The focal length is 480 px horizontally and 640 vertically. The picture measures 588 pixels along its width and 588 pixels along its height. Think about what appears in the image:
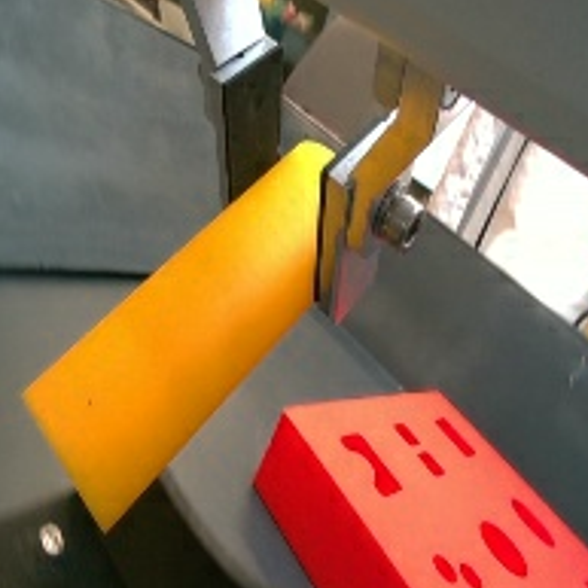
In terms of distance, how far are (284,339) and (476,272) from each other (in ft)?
0.77

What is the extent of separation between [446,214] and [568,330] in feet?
0.59

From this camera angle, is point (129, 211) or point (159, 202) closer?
point (129, 211)

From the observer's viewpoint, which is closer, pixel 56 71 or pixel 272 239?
pixel 272 239

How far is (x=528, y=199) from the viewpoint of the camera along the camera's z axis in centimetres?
59.1

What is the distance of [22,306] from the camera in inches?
12.81

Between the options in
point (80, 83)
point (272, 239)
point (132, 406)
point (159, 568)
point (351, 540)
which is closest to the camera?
point (132, 406)

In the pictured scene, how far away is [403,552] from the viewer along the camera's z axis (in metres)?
0.26

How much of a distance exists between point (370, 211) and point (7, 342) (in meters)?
0.27

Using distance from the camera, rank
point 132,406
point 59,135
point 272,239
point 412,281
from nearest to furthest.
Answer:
point 132,406
point 272,239
point 59,135
point 412,281

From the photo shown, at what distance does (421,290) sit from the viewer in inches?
22.95

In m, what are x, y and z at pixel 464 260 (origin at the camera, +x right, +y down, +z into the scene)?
(0.199, -0.029, 0.566)

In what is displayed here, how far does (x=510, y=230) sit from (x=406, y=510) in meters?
0.39

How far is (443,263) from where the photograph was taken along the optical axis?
1.890 ft

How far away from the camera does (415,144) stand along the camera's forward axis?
107 millimetres

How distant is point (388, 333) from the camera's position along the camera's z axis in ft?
1.95

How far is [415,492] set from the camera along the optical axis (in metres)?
0.31

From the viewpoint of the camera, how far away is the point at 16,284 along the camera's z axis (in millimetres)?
338

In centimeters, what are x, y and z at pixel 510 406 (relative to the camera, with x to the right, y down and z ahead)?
(23.6, 9.3, 52.3)

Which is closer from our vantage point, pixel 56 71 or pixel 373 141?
pixel 373 141

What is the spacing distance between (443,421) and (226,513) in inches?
8.90

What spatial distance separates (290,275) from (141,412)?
47 millimetres

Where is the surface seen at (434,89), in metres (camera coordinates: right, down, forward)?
(0.029, -0.031, 0.100)
